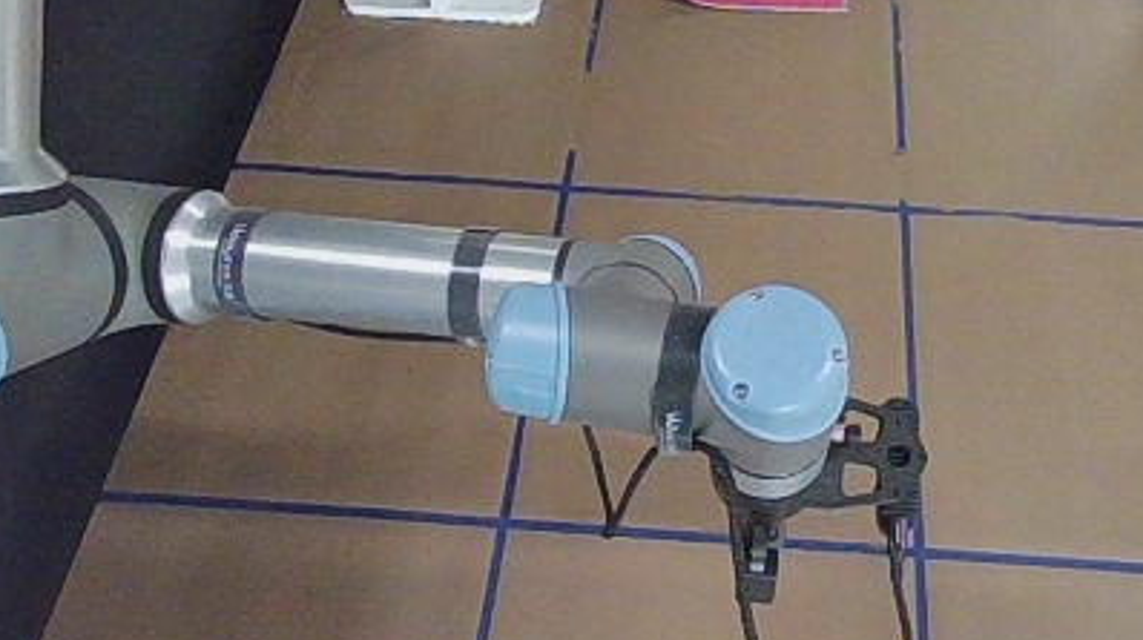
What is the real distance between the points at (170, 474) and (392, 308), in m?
0.508
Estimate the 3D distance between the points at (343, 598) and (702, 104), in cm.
69.0
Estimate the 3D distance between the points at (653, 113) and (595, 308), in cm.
77.1
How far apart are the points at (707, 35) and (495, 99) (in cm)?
28.9
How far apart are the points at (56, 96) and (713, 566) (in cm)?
67.1
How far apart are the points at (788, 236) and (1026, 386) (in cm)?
30.5
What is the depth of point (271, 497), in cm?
103.4
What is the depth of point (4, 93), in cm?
59.2
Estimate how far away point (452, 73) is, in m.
1.356
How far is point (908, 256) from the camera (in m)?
1.195
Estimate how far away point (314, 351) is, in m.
1.129
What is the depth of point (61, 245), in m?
0.631
